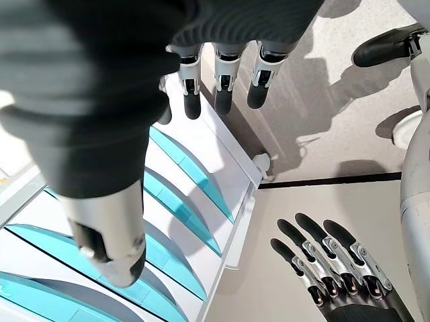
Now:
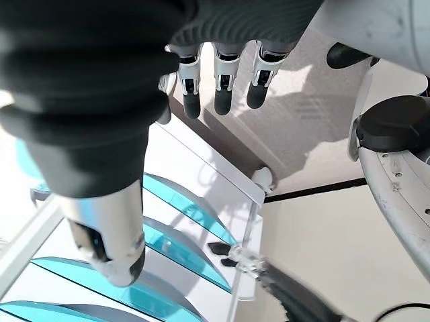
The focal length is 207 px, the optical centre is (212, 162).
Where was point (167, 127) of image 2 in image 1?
hidden
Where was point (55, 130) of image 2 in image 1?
on the gripper
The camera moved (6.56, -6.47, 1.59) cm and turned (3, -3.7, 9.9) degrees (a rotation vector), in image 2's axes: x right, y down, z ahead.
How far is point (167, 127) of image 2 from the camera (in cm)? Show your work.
Match in image 1: hidden, so can't triangulate
Estimated depth ~ 65.0 cm
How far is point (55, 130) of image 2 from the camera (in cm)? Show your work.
Match in image 1: it moves with the camera, so can't triangulate
Estimated depth ~ 4.4 cm
